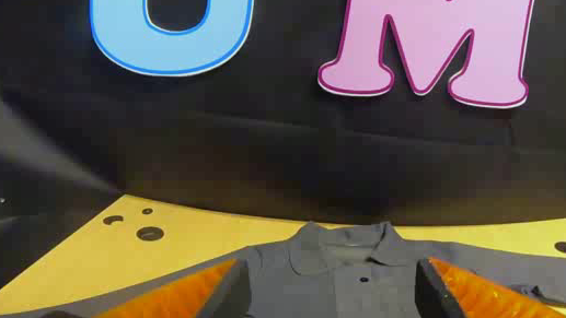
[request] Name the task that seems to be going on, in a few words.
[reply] Folding a shirt
[request] Is it the case that the spot at column 278, row 205 is closer to the camera than the spot at column 112, row 70? Write 1 for yes and 0 for no.
[reply] 0
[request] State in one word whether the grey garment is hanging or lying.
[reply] Lying
[request] Which is farther from the spot the photo was taken from, the spot at column 192, row 307 or the yellow table @ column 184, row 238?
[reply] the yellow table @ column 184, row 238
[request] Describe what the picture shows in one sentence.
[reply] A dark grey collared garment lies on a yellow surface with dark spots, between two orange gripper fingers, in front of a black backdrop with large blue and pink letters.
